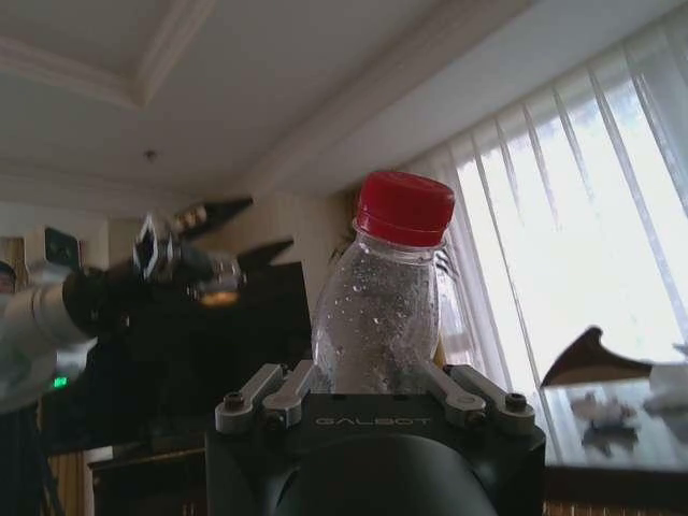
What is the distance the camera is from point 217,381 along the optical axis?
8.124 feet

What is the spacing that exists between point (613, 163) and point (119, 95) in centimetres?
268.9

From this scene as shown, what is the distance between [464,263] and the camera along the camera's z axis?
2.87m

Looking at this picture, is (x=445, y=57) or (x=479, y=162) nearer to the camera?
(x=445, y=57)

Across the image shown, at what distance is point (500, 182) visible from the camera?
2.71 m

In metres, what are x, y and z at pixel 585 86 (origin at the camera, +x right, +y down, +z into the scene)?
(1.396, -1.000, 2.386)

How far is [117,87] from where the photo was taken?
7.341 feet

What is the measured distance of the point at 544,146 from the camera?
8.301ft

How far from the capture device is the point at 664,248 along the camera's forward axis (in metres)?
2.08

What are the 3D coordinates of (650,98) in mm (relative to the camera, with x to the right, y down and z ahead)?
(1605, -845, 2163)

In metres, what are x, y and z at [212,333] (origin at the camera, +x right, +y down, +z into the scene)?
(-0.774, 0.438, 2.530)

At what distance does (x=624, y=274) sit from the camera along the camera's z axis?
7.218 feet

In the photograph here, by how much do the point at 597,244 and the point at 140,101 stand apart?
263.2 centimetres

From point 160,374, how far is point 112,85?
63.61 inches

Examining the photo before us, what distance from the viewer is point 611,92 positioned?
2.29 metres

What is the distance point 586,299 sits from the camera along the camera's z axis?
2318 mm

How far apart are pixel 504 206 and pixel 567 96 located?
721mm

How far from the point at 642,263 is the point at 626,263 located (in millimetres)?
70

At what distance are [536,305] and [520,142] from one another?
1024mm
